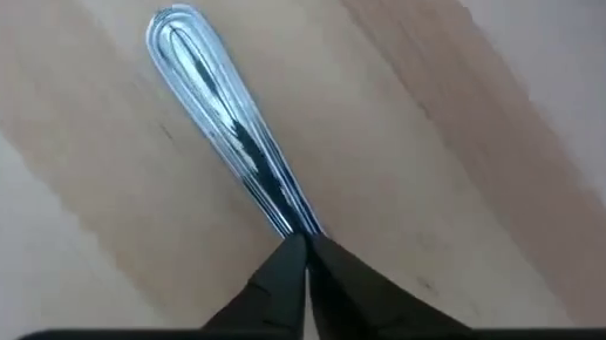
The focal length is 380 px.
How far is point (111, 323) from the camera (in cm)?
11.5
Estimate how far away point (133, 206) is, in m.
0.11
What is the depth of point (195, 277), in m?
0.11
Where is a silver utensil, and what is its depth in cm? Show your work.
Position in the image: (186, 49)
Opposite edges: (210, 141), (258, 111)
Apparent size = √((258 - 210)² + (141 - 111)²) = 57 px
Real size ≈ 1.6 cm
Depth = focal length · real size / apparent size = 380 · 1.6 / 57 = 10.7 cm
